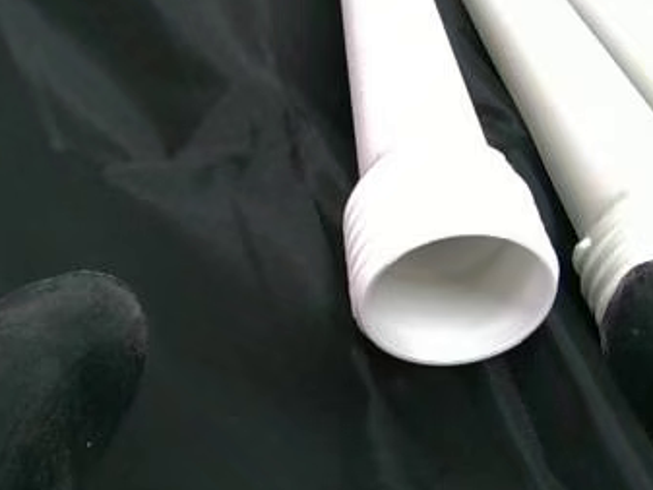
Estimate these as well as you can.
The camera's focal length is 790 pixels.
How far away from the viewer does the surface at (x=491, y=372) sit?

I'd say 19.6 cm.

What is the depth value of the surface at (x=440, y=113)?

The camera is 20.7 cm from the surface at (x=440, y=113).

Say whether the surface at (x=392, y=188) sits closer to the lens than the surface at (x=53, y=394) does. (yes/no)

no

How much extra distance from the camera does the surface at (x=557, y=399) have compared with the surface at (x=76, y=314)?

That's about 11.3 cm.

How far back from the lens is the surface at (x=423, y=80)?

It's roughly 22.0 cm from the lens.

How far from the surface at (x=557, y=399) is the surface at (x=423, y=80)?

Close to 9.2 cm.

